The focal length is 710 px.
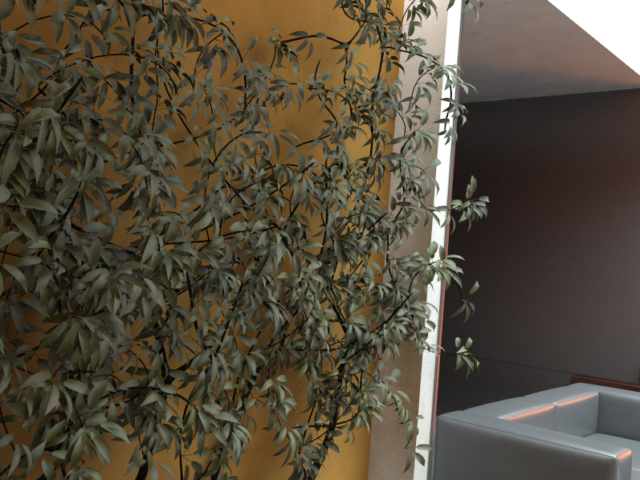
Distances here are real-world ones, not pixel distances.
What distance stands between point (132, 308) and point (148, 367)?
72cm

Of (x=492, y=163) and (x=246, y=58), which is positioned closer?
(x=246, y=58)

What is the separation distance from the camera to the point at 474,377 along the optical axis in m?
6.54

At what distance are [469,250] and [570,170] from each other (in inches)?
46.8

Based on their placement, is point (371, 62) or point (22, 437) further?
point (371, 62)

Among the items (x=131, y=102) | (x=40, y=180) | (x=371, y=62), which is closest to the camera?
(x=40, y=180)

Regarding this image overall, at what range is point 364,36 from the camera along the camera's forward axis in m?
2.60

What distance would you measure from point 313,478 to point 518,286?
4034 millimetres

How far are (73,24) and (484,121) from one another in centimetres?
531

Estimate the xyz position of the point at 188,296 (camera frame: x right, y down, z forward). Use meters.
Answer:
(-0.46, 0.20, 2.50)

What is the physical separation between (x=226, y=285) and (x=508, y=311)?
465cm

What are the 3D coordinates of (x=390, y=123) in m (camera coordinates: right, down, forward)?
(0.34, -0.55, 3.36)

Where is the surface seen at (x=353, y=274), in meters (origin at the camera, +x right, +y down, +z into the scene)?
(0.13, 0.14, 2.81)

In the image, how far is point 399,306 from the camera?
2768 mm

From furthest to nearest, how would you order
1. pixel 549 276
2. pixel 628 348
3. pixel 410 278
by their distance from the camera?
1. pixel 549 276
2. pixel 628 348
3. pixel 410 278

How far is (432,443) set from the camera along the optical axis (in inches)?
129

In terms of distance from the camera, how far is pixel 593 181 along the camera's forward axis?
19.4 ft

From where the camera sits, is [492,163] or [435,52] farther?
[492,163]

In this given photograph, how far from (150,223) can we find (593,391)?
3890mm

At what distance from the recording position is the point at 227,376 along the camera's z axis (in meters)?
2.29

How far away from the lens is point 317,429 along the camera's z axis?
9.00ft

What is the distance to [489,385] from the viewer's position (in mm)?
6435

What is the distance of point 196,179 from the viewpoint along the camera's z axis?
250cm
